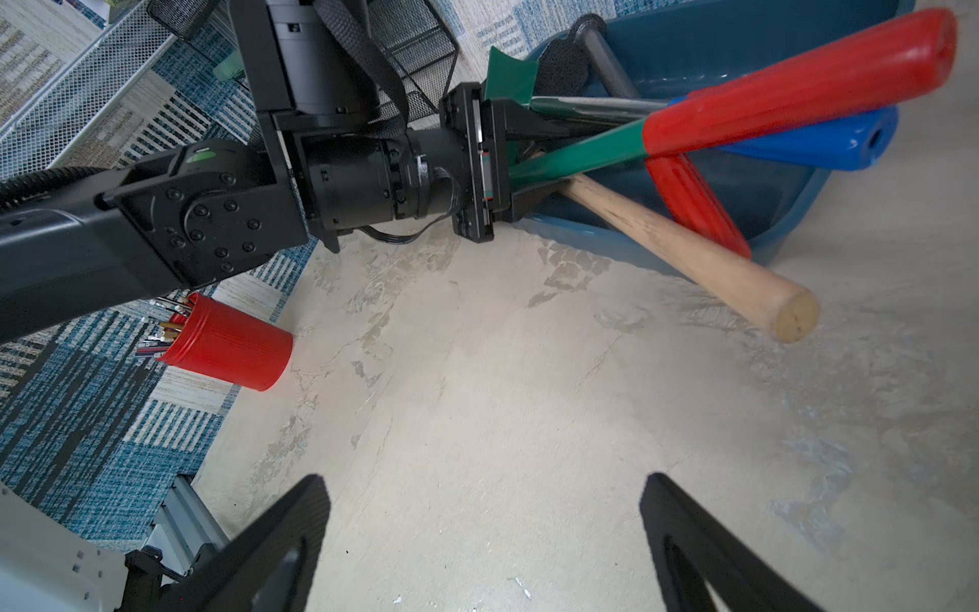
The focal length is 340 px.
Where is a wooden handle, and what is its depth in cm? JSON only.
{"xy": [766, 298], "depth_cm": 14.8}
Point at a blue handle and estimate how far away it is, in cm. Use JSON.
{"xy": [844, 143], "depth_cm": 14.6}
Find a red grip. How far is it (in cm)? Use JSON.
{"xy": [882, 67], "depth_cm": 12.4}
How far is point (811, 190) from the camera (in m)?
0.208
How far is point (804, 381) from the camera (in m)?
0.229
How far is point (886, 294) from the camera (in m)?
0.225
